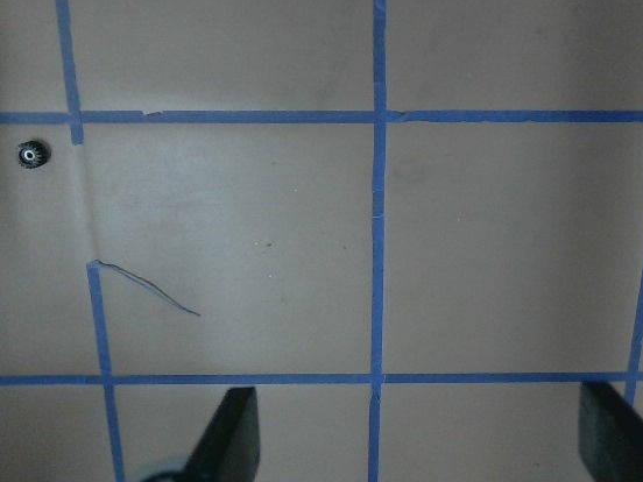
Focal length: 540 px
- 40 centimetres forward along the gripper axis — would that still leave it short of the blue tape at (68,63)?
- no
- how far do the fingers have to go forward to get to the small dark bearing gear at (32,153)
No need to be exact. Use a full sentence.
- The axial distance from the jaws to the small dark bearing gear at (32,153) is 28 centimetres.
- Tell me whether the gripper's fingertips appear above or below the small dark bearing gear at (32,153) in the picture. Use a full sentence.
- The gripper's fingertips appear below the small dark bearing gear at (32,153) in the picture.
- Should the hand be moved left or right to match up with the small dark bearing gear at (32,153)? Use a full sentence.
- In the photo, the small dark bearing gear at (32,153) is found to the left of the gripper.
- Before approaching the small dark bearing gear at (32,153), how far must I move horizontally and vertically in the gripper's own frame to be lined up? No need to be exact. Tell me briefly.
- Move 29 centimetres left and 7 centimetres up.
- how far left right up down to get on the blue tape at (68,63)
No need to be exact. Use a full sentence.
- The sideways and vertical offset from the gripper's axis to the blue tape at (68,63) is 26 centimetres left and 14 centimetres up.
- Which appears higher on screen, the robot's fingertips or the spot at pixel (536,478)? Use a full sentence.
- In the picture, the robot's fingertips appear higher than the spot at pixel (536,478).
